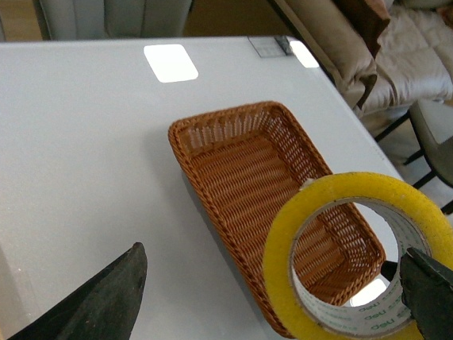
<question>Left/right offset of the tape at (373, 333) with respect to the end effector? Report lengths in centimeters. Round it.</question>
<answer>right by 4</answer>
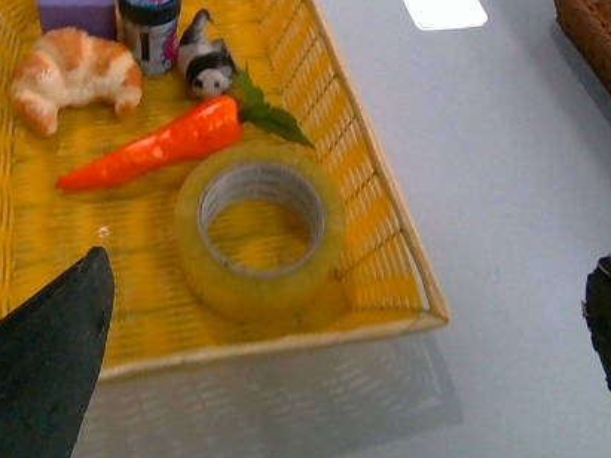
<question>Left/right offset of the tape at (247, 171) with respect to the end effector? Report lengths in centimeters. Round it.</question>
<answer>left by 4</answer>
